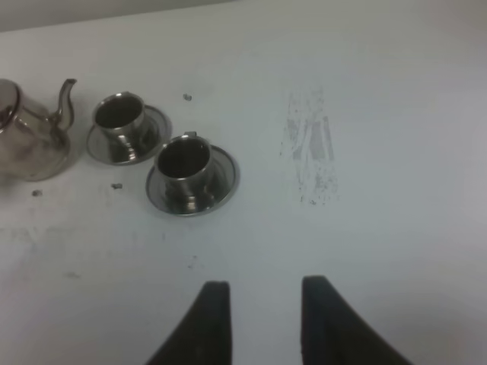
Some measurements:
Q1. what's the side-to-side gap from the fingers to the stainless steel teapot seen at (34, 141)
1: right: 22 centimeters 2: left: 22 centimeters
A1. 2

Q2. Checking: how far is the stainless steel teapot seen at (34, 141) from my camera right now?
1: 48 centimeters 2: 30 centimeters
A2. 1

